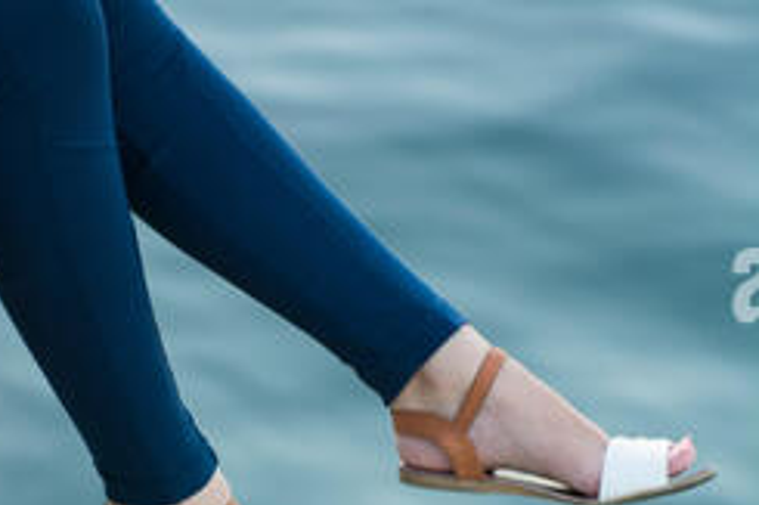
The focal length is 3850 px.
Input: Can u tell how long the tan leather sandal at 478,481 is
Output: 0.24 metres.
